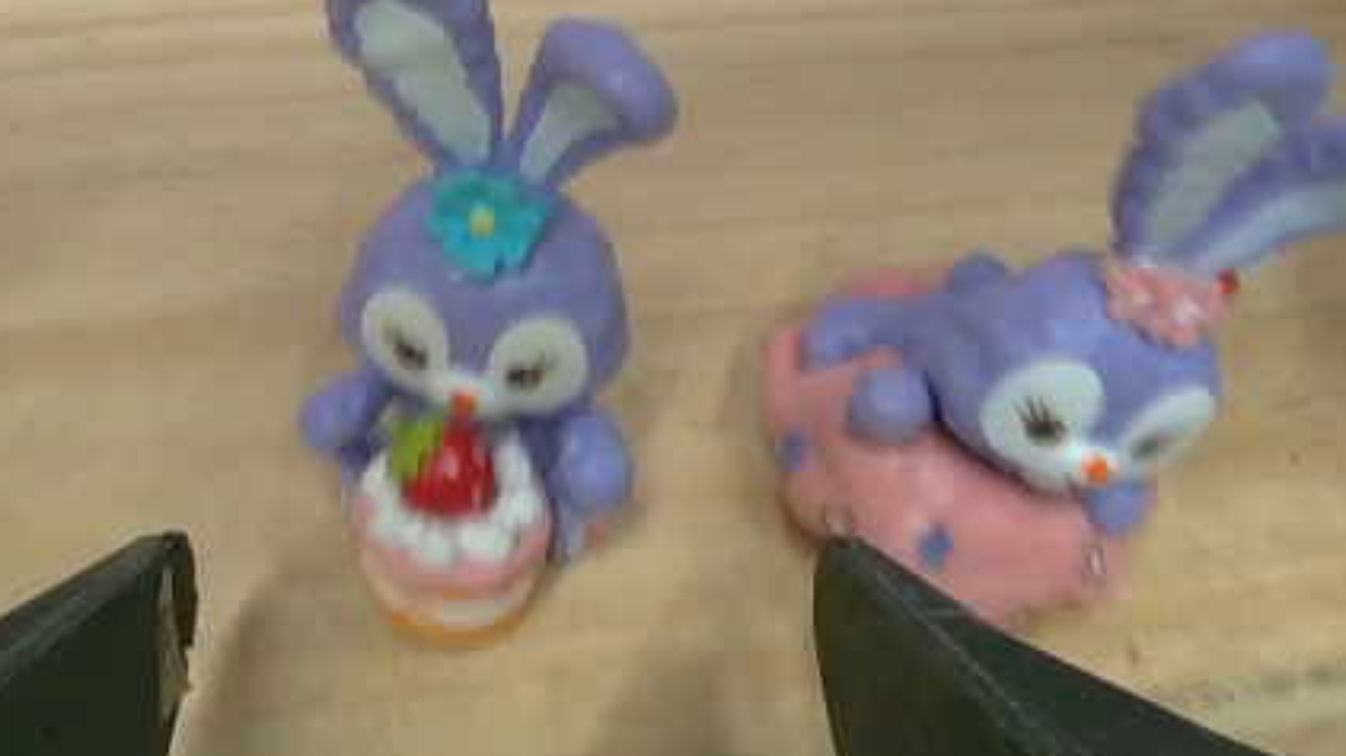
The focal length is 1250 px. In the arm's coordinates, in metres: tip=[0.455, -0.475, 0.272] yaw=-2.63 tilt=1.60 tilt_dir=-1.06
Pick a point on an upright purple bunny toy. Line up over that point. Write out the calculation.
Upright purple bunny toy: pixel (467, 349)
Where the gripper would land: (498, 688)
Offset right in the image: about -0.005 m
Offset up in the image: about 0.022 m
Image right, in the arm's axes = (cos(yaw), sin(yaw)) = (cos(-2.63), sin(-2.63)) = (-0.872, -0.490)
Image up, in the arm's axes = (-sin(yaw), cos(yaw)) = (0.490, -0.872)
Move = offset right * image right + offset up * image up = -0.005 * (-0.872, -0.490) + 0.022 * (0.490, -0.872) = (0.015, -0.017) m
New position = tip + move = (0.455, -0.475) + (0.015, -0.017) = (0.470, -0.492) m
Length of the move = sqrt(0.015^2 + (-0.017)^2) = 0.023 m
Lined up already (within 0.02 m)? 0.023 >= 0.02, so no
